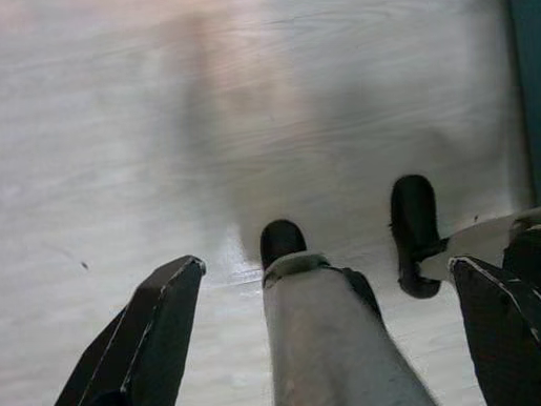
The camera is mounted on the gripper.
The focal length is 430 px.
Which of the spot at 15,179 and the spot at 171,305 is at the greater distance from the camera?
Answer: The spot at 15,179.
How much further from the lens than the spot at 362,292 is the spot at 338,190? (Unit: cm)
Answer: 32.7 cm.
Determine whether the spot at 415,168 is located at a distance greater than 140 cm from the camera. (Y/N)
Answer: N.
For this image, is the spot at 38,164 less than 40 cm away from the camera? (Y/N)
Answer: N.
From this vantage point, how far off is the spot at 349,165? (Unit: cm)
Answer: 60.8 cm.
